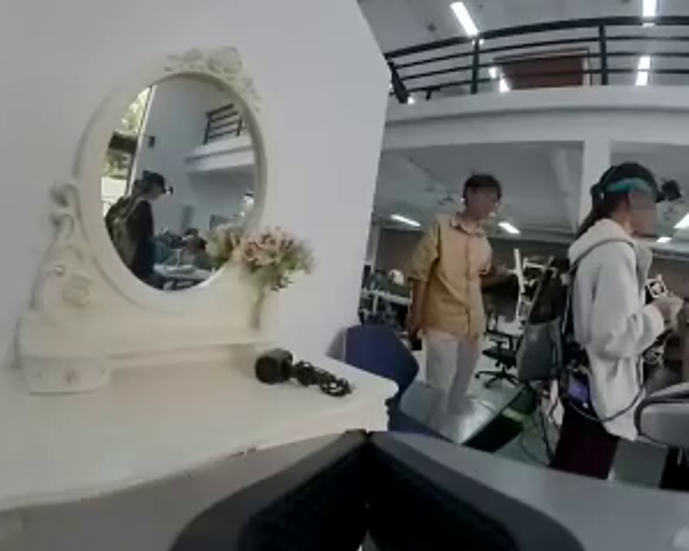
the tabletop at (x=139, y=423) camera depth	55.6 cm
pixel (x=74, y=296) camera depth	65.7 cm
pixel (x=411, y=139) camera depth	329.9 cm
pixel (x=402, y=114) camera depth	324.8 cm
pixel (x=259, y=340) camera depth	95.1 cm
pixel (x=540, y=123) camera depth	252.0 cm
